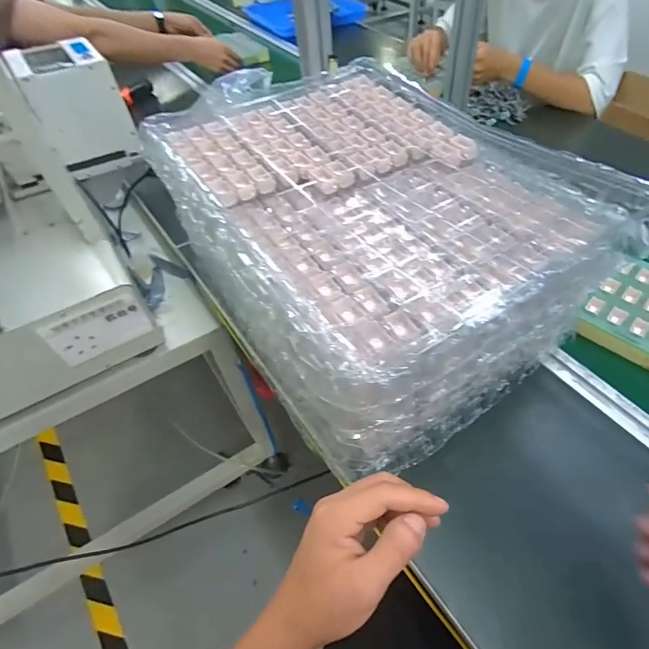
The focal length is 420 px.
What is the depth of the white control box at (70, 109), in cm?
68.2
